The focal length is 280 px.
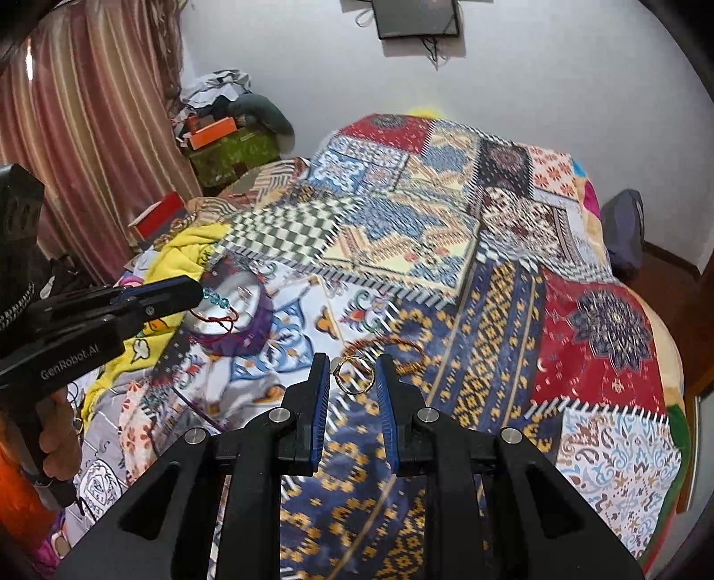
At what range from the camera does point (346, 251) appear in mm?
322

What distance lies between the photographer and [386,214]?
35.0cm

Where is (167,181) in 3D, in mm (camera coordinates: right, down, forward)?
(-1181, -741, 1407)

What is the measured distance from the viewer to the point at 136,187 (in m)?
1.272

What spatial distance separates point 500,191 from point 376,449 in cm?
55.5

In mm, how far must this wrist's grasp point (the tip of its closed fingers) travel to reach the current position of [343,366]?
114

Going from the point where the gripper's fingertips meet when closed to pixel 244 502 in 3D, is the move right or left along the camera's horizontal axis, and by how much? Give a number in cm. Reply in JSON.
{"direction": "left", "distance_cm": 2.4}

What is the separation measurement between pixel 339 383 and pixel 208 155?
5.457 feet

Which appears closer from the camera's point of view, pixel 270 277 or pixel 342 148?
pixel 270 277

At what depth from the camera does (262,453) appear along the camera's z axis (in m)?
0.061

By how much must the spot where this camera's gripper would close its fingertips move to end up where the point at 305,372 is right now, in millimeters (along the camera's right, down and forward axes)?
(-39, 33, 110)

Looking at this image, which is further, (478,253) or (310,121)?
(310,121)

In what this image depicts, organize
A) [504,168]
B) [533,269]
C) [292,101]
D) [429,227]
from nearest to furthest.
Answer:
[533,269] < [429,227] < [504,168] < [292,101]

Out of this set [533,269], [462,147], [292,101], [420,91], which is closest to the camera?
[533,269]

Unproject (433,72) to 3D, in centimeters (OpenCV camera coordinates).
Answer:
(41.3, -107.5, 95.9)

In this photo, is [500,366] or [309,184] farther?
[309,184]

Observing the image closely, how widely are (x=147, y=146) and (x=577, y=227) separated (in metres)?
2.115

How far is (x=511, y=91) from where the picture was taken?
0.849m

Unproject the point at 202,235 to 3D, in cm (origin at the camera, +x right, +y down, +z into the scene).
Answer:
(-31.9, -13.2, 53.7)

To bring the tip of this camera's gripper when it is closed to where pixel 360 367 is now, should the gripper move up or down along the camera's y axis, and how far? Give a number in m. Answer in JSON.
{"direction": "down", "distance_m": 0.026}

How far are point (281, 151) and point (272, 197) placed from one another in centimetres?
129.4

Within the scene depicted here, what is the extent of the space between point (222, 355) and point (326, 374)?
0.195 m

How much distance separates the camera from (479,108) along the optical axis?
1001mm

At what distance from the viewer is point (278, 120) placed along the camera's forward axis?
140.9cm

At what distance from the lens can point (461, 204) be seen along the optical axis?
49.8 cm

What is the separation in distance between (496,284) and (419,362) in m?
0.111

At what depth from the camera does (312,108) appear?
4.467 feet
